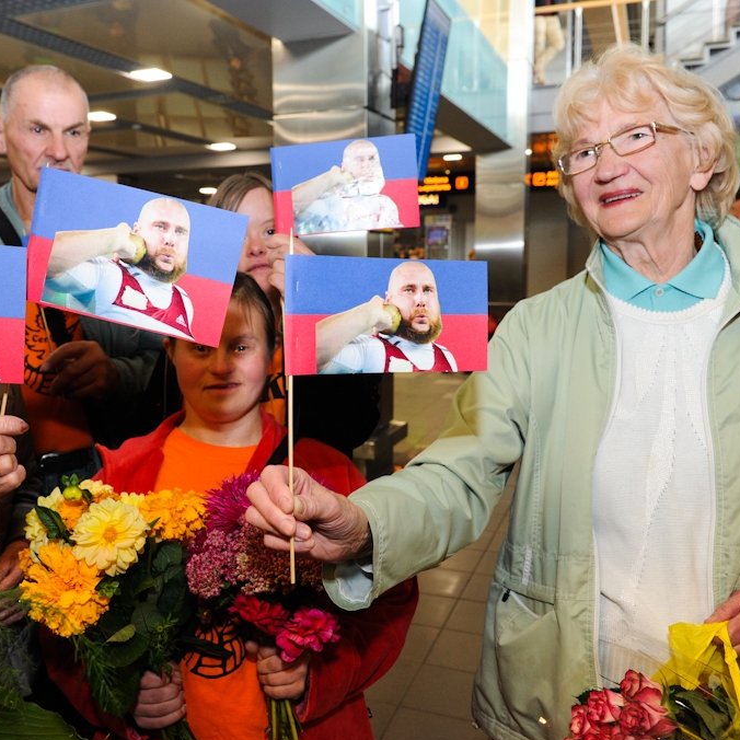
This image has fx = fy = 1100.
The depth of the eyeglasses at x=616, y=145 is 4.6 ft.
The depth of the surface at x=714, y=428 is 4.4 ft.
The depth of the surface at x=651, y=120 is 4.5 ft.
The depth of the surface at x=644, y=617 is 4.4 ft.
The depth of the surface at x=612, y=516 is 4.4 ft.
